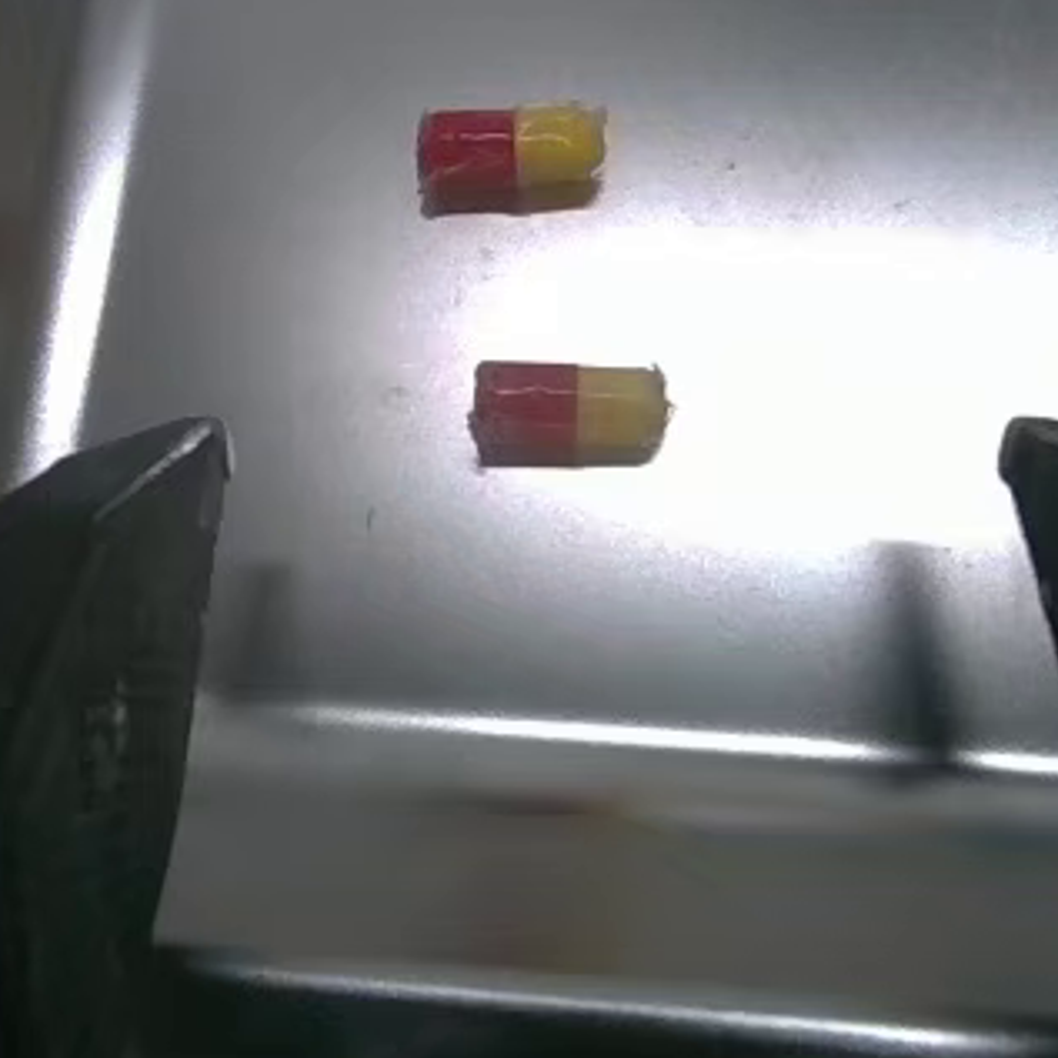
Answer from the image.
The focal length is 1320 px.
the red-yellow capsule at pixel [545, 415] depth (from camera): 12.6 cm
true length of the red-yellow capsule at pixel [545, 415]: 1.8 cm
